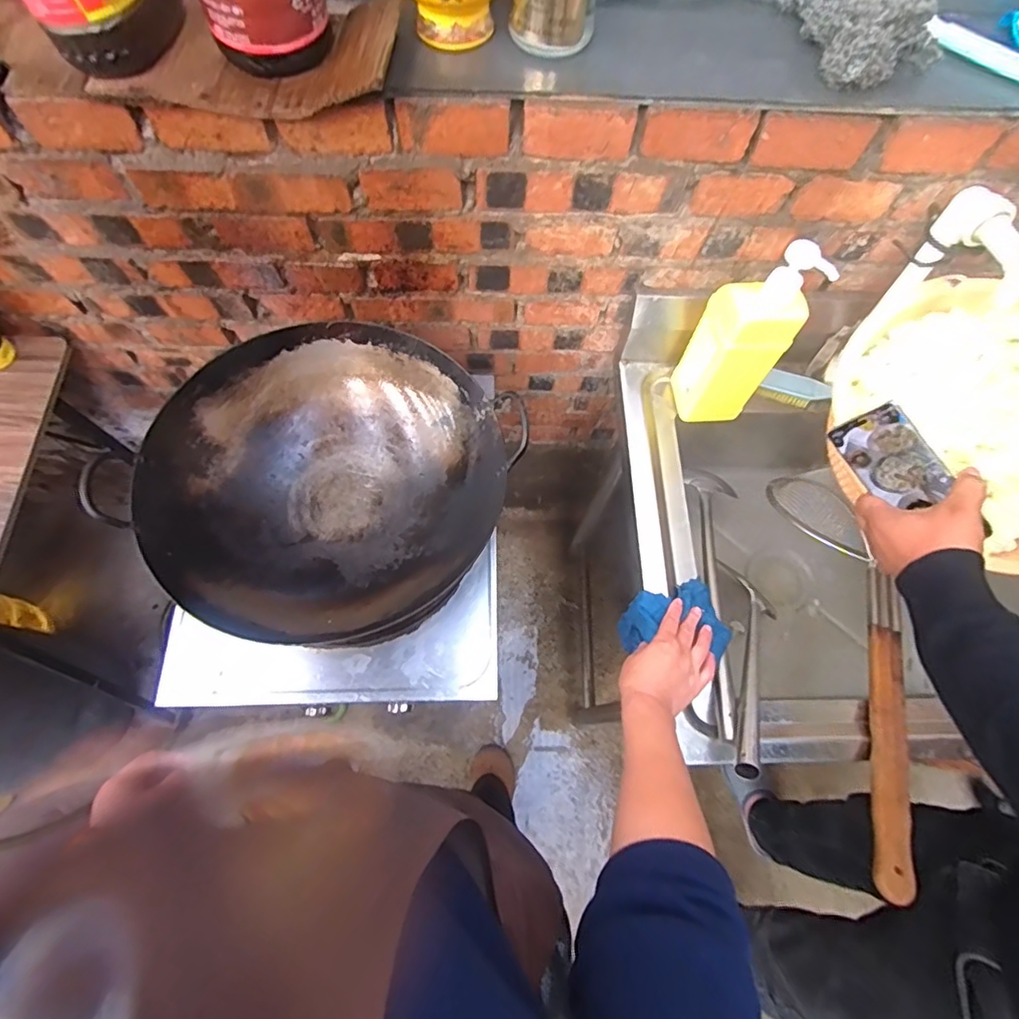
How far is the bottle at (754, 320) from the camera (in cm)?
68.3
